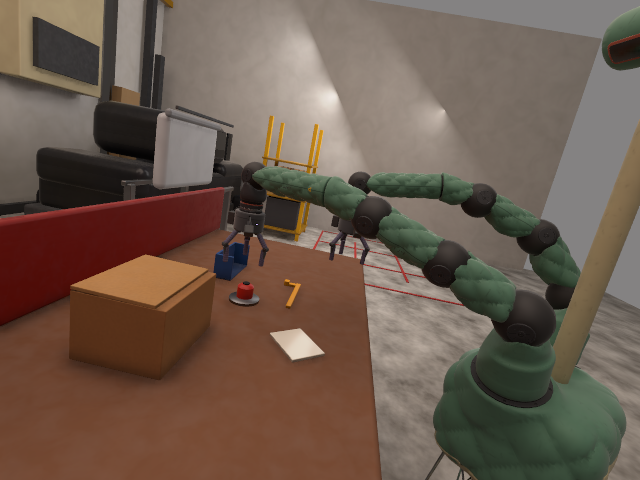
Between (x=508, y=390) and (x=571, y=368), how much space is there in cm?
19.9

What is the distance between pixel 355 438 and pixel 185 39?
758.1 cm

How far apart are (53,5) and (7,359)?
5034 mm

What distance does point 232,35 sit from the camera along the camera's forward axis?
246.61 inches

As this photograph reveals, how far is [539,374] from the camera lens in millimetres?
673

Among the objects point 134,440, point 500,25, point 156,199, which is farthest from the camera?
point 500,25

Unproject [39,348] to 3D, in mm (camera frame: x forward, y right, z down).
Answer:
(640, -535, 207)

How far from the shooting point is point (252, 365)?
0.71 m

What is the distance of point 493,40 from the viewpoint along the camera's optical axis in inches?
230.58

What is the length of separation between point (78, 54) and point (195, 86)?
8.086 feet

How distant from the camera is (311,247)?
528.1 cm

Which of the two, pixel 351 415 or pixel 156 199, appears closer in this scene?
pixel 351 415

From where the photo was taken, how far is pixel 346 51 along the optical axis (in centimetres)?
612.7

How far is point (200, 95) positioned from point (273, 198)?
2893mm

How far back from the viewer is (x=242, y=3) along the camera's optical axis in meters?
6.13

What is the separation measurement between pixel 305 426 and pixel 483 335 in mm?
3183

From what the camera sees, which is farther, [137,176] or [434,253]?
[137,176]

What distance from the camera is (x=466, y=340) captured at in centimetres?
307.5

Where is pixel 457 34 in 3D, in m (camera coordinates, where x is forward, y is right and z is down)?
(5.893, 2.415, -3.609)

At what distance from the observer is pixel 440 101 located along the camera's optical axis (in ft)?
20.16

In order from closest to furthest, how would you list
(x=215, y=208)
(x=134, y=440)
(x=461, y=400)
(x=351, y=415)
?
1. (x=134, y=440)
2. (x=351, y=415)
3. (x=461, y=400)
4. (x=215, y=208)

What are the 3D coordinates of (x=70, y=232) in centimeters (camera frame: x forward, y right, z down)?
(79.9, -59.4, -1.8)

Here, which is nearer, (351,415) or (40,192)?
(351,415)
